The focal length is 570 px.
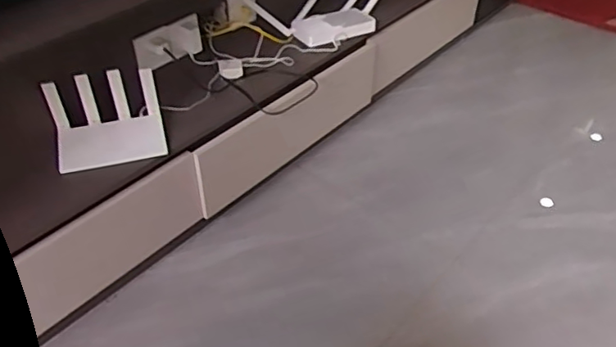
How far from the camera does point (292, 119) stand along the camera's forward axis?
4.505ft

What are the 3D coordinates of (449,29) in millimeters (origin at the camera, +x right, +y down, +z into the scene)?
(473, -484, 1904)

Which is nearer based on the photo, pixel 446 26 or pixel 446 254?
pixel 446 254

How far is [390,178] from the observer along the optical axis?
157.4cm

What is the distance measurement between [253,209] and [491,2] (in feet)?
4.715

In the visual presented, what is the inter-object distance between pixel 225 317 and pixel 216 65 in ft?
1.933

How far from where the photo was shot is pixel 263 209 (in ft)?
4.803

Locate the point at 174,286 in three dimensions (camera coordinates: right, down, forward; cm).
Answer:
(-29.6, 25.0, 125.7)

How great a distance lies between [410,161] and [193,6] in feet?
2.427

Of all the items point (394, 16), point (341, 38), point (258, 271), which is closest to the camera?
point (258, 271)

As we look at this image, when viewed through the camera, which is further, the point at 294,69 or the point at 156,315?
the point at 294,69

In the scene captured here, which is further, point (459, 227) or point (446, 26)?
point (446, 26)

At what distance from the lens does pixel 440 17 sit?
6.062 feet

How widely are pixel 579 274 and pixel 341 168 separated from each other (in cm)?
65.6

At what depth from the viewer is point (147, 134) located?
3.879 feet

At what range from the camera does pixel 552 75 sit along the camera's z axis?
2019 mm

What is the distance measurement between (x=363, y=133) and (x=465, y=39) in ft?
2.356

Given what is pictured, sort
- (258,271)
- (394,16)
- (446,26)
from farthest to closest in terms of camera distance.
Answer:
(446,26) > (394,16) > (258,271)

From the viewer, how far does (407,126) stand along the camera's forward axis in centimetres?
175.6

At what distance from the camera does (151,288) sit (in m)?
1.250

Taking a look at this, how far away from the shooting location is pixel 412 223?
55.85 inches

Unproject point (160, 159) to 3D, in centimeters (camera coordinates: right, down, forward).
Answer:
(-29.8, -2.9, 115.4)

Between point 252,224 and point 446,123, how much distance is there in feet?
2.385
